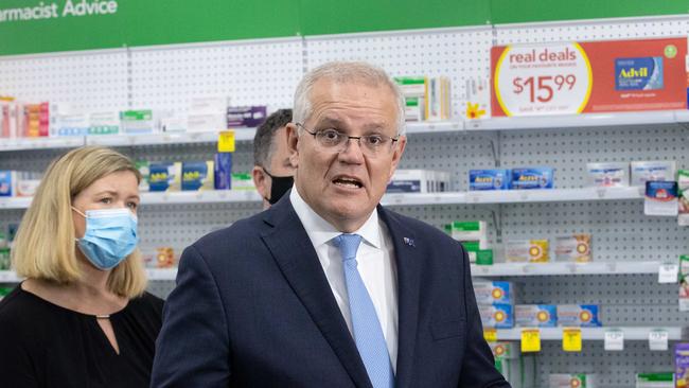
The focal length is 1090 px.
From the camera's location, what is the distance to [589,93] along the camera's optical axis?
599cm

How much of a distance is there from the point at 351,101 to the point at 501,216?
4713mm

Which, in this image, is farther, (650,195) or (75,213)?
(650,195)

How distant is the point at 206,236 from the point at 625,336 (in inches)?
168

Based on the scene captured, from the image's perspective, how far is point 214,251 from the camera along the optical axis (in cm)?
203

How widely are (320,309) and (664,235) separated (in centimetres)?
486

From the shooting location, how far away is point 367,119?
6.76ft

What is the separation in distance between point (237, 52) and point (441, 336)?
5.33m

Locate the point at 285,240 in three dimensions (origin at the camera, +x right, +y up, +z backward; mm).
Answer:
(-113, -88, -2094)

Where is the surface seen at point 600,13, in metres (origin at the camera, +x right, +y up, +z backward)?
(1.53, 1.08, -6.52)

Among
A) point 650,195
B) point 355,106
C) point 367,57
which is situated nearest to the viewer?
point 355,106

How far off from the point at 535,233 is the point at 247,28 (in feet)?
7.58

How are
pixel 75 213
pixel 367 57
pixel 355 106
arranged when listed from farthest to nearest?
pixel 367 57 > pixel 75 213 > pixel 355 106

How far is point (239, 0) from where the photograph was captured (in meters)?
7.18

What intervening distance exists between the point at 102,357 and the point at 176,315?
1.54m

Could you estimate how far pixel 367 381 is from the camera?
1.96 meters

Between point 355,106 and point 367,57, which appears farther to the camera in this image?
point 367,57

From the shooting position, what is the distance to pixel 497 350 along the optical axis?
239 inches

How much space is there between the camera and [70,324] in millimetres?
3410

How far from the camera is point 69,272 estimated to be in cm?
345

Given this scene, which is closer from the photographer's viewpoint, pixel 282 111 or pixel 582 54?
pixel 282 111

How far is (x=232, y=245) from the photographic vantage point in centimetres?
206

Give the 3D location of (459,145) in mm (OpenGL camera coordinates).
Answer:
(715, 300, -6781)
